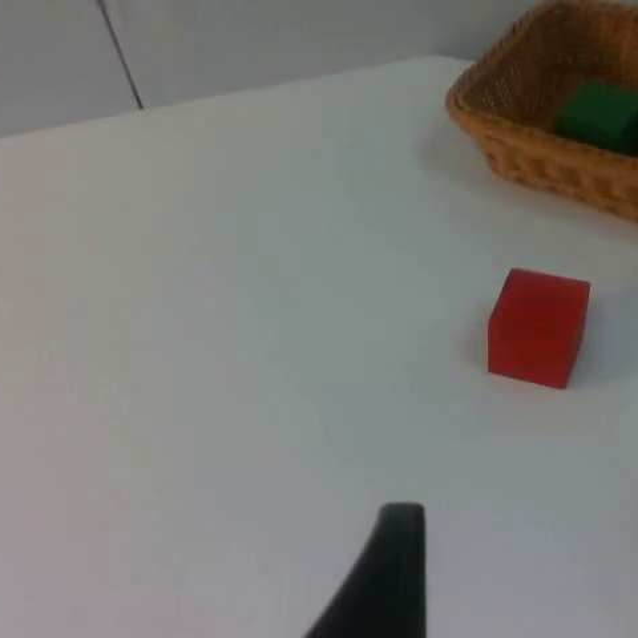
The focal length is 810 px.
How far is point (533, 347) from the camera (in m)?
0.476
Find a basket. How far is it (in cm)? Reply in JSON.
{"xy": [620, 185], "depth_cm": 56.2}
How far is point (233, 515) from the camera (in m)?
0.457
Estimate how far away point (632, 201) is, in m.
0.571
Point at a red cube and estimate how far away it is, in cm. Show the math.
Location: (538, 326)
Endpoints: (522, 381), (549, 274)
Size in pixels = sqrt((549 - 522)**2 + (381 - 274)**2) = 110 px
Actual size ~ 6.7 cm
Depth = focal length * actual size / size in pixels = 810 * 6.7 / 110 = 49.3 cm
